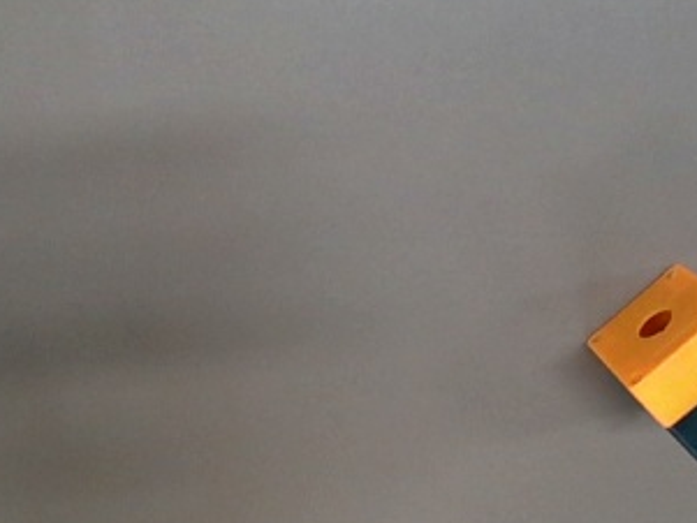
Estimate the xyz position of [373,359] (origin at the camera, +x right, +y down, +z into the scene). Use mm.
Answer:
(15, 60, 546)

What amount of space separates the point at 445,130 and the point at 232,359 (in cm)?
18.4

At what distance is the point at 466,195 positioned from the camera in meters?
0.520

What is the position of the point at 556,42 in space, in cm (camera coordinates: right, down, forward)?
(11.3, -11.9, 49.9)

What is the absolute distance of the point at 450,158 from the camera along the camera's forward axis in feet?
1.685

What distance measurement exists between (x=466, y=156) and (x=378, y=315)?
4.21 inches

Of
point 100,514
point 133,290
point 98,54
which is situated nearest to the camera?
point 98,54

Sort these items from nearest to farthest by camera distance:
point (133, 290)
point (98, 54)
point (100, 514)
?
1. point (98, 54)
2. point (133, 290)
3. point (100, 514)

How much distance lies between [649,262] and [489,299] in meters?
0.097

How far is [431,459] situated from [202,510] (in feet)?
0.494

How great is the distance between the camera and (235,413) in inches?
21.64

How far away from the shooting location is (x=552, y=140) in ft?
1.689

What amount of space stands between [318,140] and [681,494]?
332mm

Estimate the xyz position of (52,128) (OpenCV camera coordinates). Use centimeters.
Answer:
(-16.4, -7.4, 49.2)

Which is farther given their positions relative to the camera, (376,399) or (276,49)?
(376,399)

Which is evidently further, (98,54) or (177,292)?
(177,292)

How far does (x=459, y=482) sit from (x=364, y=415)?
0.259ft

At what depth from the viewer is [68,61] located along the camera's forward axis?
482 mm

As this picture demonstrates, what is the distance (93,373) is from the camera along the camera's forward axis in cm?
53.6

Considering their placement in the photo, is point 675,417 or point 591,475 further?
point 591,475

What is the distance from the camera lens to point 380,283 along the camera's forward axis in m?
0.532

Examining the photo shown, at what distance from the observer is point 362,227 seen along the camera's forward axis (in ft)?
1.710

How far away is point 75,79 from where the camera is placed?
48.5 cm
